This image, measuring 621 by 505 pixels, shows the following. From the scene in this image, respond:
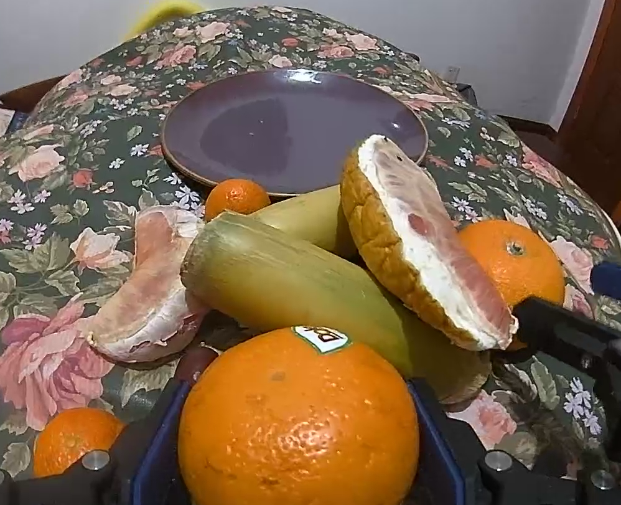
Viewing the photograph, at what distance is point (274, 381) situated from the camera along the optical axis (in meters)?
0.08

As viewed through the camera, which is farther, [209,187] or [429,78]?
[429,78]

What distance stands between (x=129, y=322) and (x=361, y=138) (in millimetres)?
218

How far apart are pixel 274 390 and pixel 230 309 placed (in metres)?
0.05

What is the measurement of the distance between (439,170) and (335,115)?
0.327ft

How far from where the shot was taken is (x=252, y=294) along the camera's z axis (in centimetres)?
12.0

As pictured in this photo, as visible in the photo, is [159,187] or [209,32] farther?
[209,32]

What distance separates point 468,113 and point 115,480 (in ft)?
1.41

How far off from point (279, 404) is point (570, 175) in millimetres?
2214

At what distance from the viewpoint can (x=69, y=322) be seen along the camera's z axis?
13.7 cm

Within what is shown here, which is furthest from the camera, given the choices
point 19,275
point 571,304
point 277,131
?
point 277,131

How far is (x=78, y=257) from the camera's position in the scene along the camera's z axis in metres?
0.17

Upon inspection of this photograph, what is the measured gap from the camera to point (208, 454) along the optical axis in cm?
7.4

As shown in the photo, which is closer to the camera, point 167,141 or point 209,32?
point 167,141

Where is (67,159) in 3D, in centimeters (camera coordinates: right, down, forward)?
(-17.6, -7.2, 23.4)

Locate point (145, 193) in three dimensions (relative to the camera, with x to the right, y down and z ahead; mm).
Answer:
(-99, -37, 214)

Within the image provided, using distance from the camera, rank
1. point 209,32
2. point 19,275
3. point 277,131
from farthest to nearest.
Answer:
point 209,32 > point 277,131 > point 19,275

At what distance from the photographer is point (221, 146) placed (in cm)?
25.8

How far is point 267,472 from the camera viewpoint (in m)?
0.07

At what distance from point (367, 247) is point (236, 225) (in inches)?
1.73

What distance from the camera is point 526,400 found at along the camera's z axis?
13.1 cm

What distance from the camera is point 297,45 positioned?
55.8 cm

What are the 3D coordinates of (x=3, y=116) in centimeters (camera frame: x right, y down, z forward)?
(-72.9, -35.1, 65.7)
